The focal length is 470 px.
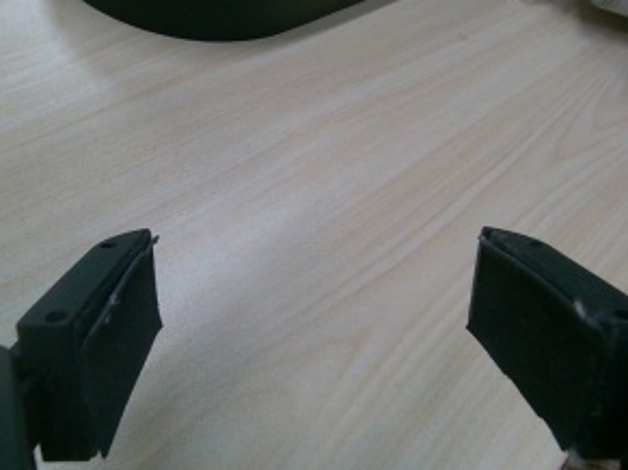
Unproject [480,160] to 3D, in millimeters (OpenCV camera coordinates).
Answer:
(72, -33, 213)

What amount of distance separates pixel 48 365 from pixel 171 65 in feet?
0.501

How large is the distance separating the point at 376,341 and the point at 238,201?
6.7 cm

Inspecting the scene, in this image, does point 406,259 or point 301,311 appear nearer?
point 301,311

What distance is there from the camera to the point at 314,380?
0.473 feet

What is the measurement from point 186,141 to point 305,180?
0.154 ft

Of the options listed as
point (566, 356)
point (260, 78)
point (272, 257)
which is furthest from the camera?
point (260, 78)

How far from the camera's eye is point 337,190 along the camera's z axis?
0.182 m

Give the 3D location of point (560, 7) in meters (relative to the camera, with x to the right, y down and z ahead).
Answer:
(0.151, -0.141, 0.301)

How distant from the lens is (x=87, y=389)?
6.5cm

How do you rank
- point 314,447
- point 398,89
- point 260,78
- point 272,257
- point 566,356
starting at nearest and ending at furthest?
point 566,356
point 314,447
point 272,257
point 260,78
point 398,89

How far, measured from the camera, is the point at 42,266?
0.134 metres

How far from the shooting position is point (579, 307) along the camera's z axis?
7.4 cm

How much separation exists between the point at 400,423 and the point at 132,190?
0.115 metres

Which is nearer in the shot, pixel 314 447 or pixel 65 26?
pixel 314 447

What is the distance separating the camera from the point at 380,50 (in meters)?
0.230

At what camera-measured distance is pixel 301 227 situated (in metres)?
0.168

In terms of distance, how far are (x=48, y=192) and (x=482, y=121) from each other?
0.188 metres

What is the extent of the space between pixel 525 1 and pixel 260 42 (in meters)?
0.182

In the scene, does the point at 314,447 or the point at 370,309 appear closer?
the point at 314,447

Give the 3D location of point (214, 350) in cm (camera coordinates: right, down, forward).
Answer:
(-3.0, 3.5, 13.9)

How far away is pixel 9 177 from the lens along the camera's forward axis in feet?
0.472

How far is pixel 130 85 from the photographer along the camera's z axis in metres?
0.175
